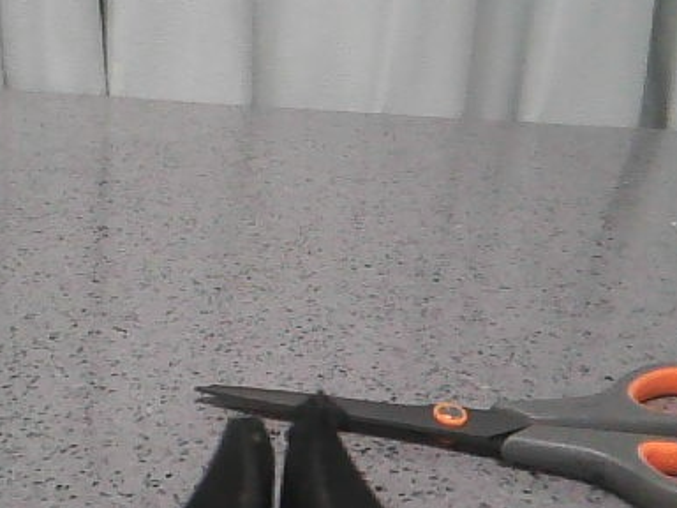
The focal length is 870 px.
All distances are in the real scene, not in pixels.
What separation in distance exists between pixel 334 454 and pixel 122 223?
332 mm

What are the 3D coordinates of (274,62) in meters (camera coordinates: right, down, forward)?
(-0.049, -0.144, 0.650)

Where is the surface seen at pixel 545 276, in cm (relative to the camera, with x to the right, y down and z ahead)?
(9.5, 1.0, 40.9)

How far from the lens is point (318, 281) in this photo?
0.378 metres

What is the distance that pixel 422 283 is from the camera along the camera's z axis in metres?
0.387

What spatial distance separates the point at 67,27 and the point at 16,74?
5.4 centimetres

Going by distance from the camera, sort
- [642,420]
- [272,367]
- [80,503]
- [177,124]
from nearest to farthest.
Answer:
[80,503] < [642,420] < [272,367] < [177,124]

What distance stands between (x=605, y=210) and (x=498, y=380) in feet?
0.696

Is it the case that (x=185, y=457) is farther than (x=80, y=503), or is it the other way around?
(x=185, y=457)

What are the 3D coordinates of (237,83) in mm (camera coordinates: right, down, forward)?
(-74, -124, 626)

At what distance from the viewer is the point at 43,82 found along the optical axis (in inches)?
24.04

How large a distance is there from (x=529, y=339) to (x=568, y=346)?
1.5 cm

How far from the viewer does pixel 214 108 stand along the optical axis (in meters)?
0.618

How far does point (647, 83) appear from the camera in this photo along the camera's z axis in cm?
68.4

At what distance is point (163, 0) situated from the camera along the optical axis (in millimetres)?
593

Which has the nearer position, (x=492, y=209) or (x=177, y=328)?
(x=177, y=328)

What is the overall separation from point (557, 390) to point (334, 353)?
0.081 m

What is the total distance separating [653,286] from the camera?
0.410m

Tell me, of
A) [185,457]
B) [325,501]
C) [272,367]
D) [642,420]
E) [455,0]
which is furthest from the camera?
[455,0]

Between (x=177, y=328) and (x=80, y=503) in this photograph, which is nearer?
(x=80, y=503)

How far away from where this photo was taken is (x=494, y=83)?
669mm

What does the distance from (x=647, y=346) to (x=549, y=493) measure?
0.114 m

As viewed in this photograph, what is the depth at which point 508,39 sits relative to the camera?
2.148 feet
